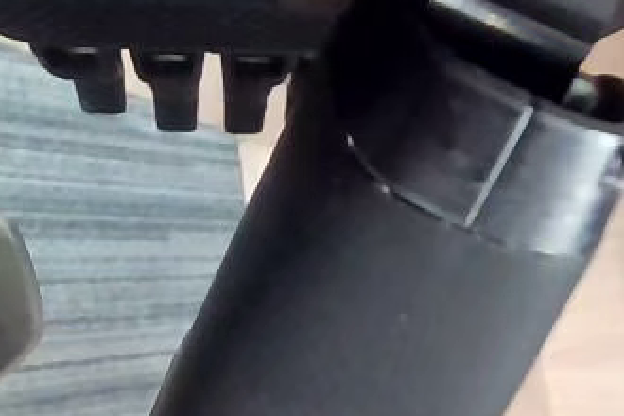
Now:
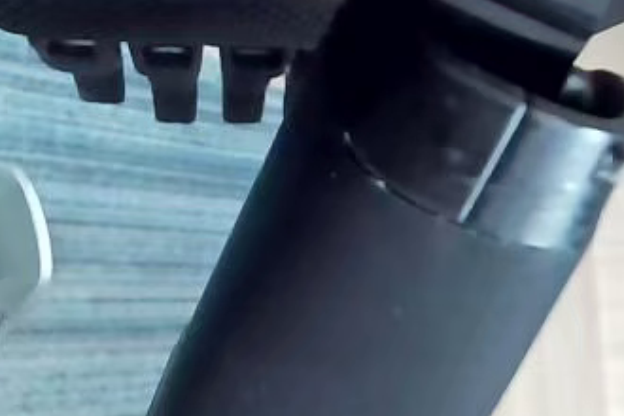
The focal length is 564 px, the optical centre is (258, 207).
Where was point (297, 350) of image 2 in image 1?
moved
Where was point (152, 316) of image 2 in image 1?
[60, 383]
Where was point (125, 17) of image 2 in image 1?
on the gripper
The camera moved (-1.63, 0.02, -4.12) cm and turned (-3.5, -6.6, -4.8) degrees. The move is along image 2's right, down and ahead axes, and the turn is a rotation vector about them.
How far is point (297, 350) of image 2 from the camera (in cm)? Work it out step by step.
Match in image 1: it moved, so can't triangulate
Estimated depth: about 6.4 cm
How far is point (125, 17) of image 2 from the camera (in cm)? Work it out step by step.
Match in image 1: it moves with the camera, so can't triangulate
Estimated depth: about 7.3 cm
